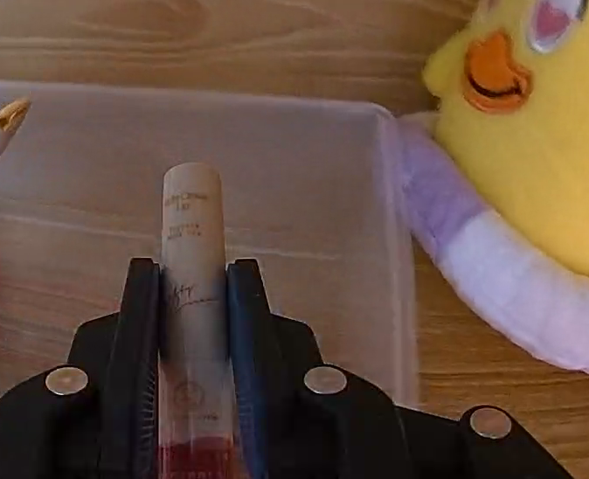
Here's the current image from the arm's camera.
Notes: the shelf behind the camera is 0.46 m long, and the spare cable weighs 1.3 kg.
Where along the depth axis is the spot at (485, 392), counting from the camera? 0.208 m.
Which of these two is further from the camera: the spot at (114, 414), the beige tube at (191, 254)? The beige tube at (191, 254).
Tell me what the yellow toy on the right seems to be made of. Soft plush fabric
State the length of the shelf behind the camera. The shelf behind the camera is 0.46 m long.
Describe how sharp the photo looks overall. Somewhat soft and slightly blurry
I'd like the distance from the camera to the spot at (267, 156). 0.217 m.
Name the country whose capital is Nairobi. Kenya
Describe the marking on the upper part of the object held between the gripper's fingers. It has small printed lettering, with a script-like signature below it.
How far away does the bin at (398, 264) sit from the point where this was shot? 0.152 m.
